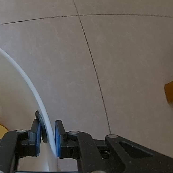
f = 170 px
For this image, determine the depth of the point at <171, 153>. 48.4 cm.
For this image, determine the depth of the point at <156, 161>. 7.0 cm.
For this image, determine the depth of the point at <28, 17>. 43.7 cm.
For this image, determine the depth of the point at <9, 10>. 42.7 cm.
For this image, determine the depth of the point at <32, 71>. 40.9 cm.
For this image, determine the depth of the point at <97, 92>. 44.8 cm.
